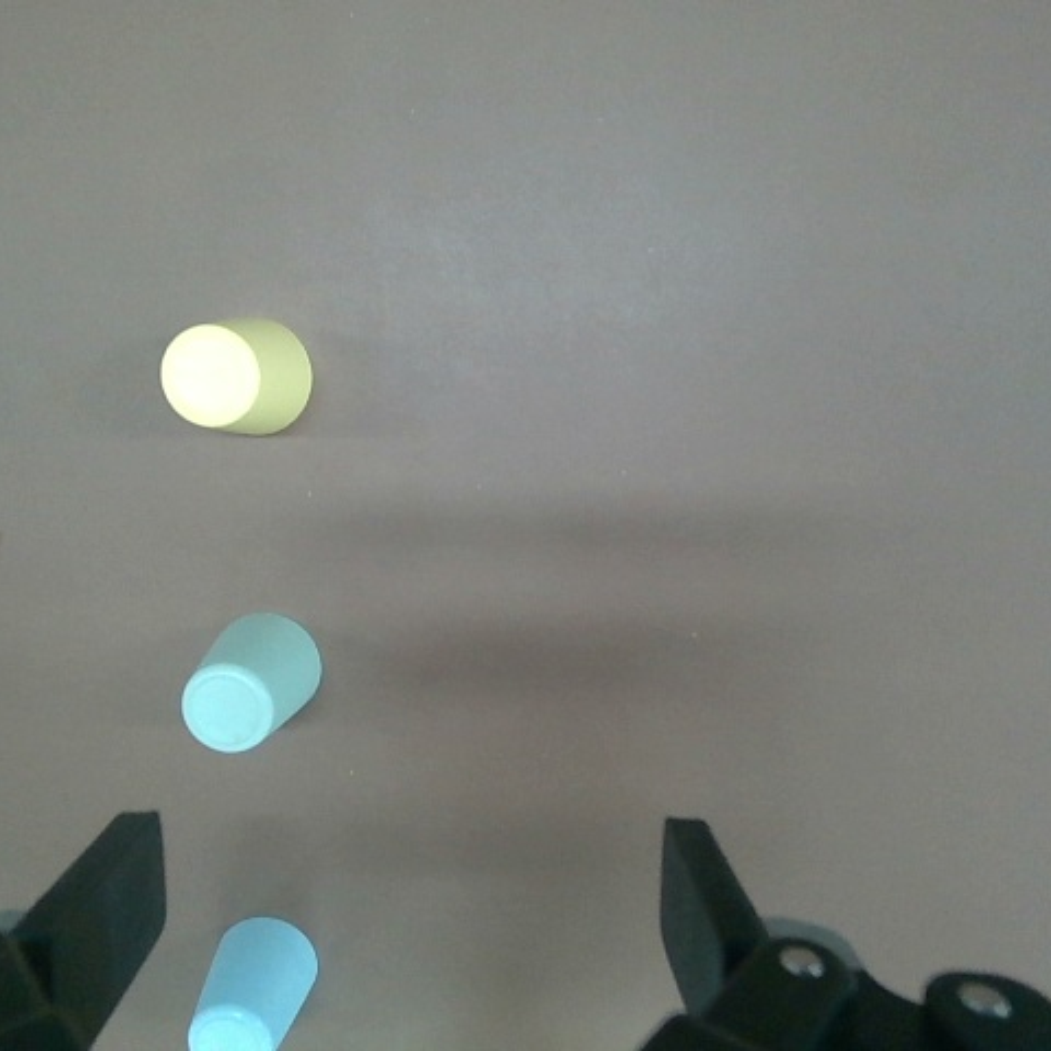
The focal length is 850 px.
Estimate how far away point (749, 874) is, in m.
0.59
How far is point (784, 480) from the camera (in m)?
0.54
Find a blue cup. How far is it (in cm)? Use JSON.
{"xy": [261, 668], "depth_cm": 50.6}
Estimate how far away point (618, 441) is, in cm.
54.6
